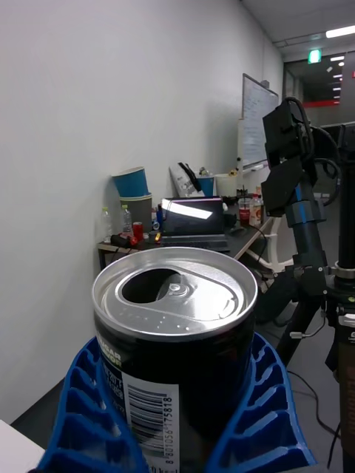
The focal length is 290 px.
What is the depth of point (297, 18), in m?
3.938
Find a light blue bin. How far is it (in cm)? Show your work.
Pixel: (134, 181)
Edges: (116, 187), (145, 180)
Size in pixels = √((145 - 116)² + (187 - 180)²) = 30 px
Real size ≈ 17.7 cm
Distance from the camera = focal length · real size / size in pixels = 290 · 17.7 / 30 = 171.1 cm
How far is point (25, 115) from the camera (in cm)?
121.8
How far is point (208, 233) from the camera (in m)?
1.650
